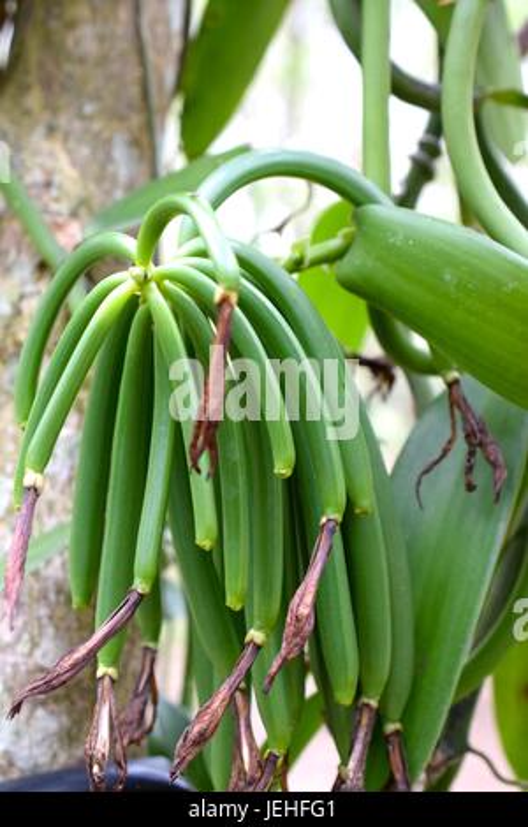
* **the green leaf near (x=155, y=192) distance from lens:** 59 centimetres
